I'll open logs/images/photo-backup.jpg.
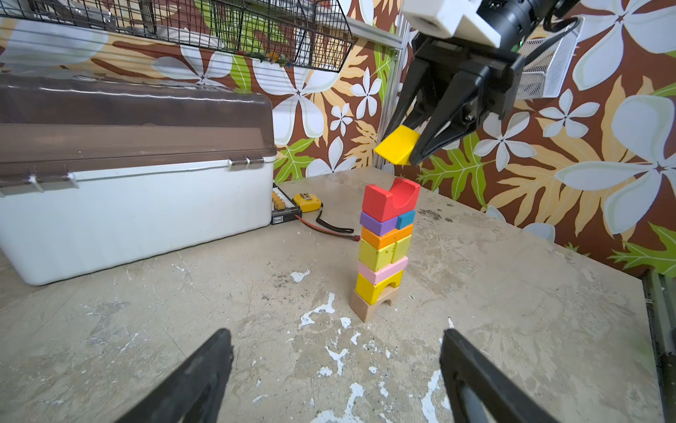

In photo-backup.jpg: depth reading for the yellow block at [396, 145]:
229 millimeters
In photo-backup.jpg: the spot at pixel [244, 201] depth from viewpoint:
400 millimeters
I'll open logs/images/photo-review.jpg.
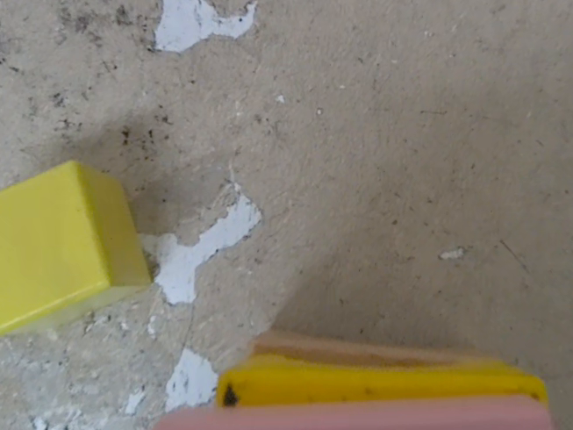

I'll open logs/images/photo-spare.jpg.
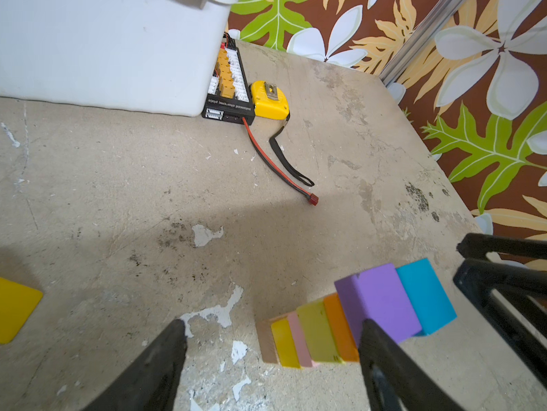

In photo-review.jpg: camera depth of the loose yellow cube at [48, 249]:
146 millimeters
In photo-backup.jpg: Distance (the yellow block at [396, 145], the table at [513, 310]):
310 millimeters
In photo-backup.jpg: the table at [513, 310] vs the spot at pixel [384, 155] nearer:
the spot at pixel [384, 155]
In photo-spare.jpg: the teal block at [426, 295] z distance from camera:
117 millimeters
